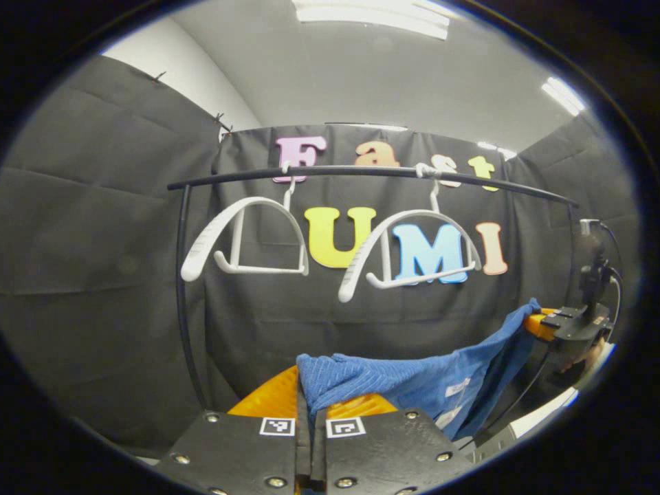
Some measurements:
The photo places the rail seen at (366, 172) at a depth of 325 mm.
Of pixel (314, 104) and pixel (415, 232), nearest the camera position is pixel (415, 232).
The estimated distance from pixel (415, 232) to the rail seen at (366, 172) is 730 mm.
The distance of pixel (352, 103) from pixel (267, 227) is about 2197 mm.
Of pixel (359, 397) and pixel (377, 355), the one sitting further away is pixel (377, 355).
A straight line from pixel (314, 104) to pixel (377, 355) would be 2859 mm long.
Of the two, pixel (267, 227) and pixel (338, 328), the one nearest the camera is pixel (338, 328).
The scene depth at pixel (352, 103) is 2074 mm.
